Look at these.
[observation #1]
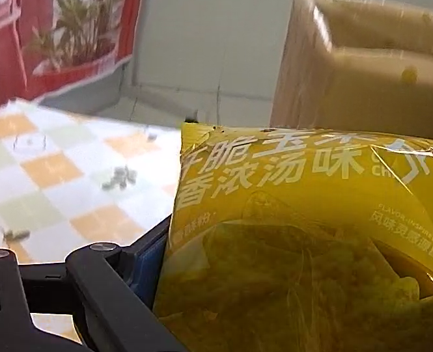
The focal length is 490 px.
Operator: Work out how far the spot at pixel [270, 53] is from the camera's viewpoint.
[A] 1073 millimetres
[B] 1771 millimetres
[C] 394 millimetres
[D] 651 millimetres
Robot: B
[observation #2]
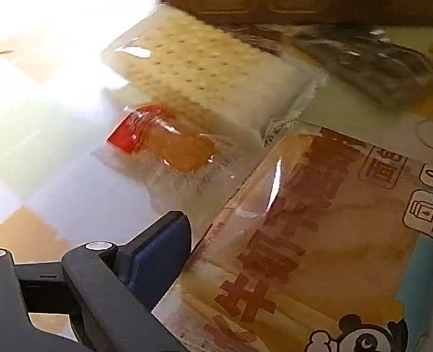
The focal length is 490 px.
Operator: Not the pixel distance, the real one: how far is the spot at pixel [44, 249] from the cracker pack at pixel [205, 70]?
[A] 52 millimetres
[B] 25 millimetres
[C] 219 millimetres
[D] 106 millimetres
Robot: D
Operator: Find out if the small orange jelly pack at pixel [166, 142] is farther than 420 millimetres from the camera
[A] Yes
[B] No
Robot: B
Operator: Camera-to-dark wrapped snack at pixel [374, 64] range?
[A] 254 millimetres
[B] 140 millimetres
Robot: A
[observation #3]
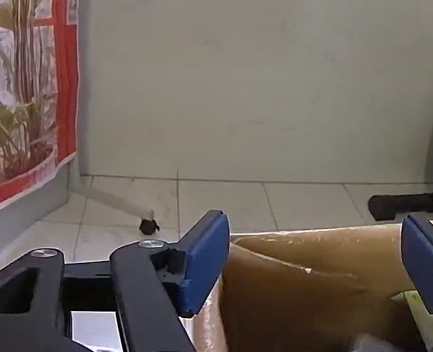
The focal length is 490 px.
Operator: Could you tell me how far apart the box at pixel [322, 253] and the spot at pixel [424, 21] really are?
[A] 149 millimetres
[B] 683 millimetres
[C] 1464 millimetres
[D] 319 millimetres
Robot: C
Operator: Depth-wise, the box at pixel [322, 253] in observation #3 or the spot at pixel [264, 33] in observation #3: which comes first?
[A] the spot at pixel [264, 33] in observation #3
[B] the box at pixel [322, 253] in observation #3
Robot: B
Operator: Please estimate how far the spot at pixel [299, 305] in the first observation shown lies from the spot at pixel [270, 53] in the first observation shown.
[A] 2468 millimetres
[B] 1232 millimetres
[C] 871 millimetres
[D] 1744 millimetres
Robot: D
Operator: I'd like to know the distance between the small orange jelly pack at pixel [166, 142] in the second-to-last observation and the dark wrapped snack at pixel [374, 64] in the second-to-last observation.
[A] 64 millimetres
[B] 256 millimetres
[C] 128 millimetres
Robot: C
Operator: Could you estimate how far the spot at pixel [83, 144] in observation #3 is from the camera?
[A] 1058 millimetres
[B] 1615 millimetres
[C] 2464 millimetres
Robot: B
